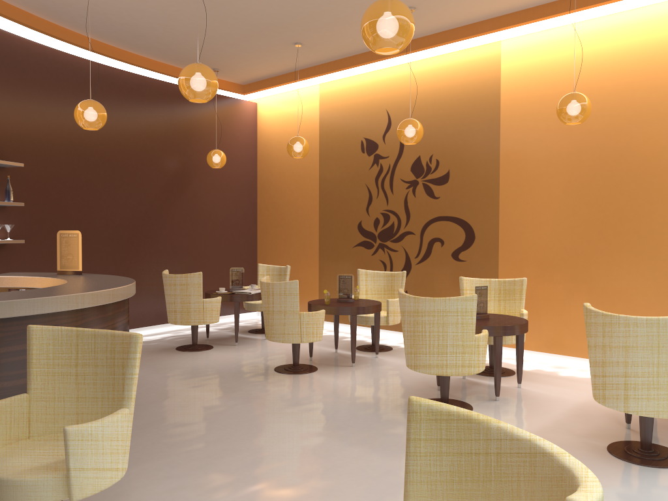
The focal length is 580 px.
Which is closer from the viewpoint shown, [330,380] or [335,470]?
[335,470]

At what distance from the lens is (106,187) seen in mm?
7976

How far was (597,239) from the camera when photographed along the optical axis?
639 cm

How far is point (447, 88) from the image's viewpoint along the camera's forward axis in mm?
7627

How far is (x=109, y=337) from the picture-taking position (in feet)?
9.82

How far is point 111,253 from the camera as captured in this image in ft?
26.5

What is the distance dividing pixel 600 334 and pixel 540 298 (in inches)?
122

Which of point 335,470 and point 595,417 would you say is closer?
point 335,470

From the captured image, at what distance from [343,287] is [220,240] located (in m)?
3.49

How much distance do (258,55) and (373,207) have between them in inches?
106

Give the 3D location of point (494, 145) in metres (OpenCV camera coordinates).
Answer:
(2.00, -1.31, 7.19)

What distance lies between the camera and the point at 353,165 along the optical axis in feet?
28.7

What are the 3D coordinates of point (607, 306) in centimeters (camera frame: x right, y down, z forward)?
(300, 61, 633)

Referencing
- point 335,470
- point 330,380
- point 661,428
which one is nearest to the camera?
point 335,470

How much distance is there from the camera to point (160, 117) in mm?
8725

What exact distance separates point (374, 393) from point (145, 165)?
16.9 ft

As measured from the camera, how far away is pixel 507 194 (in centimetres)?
709

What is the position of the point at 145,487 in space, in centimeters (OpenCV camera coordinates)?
(-110, 139, 339)

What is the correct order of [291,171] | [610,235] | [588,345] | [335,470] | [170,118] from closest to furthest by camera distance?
1. [335,470]
2. [588,345]
3. [610,235]
4. [170,118]
5. [291,171]

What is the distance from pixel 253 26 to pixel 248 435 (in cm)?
492

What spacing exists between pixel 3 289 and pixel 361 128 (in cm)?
526

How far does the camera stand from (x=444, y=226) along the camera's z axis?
25.3 ft

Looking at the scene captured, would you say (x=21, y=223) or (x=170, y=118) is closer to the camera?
(x=21, y=223)
